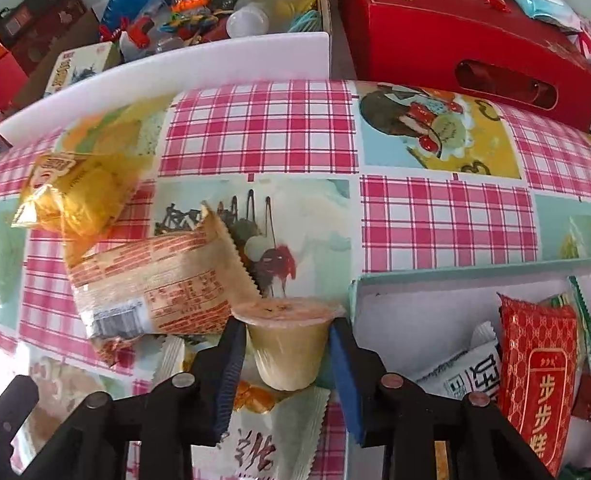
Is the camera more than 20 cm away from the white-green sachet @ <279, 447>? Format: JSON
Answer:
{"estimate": false}
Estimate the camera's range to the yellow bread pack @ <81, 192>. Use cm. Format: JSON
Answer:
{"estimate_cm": 12}
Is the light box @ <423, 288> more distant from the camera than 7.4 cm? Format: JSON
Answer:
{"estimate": true}
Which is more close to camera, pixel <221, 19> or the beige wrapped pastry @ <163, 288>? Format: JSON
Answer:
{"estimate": "beige wrapped pastry @ <163, 288>"}
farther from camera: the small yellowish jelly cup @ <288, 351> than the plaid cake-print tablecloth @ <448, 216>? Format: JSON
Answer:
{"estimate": false}
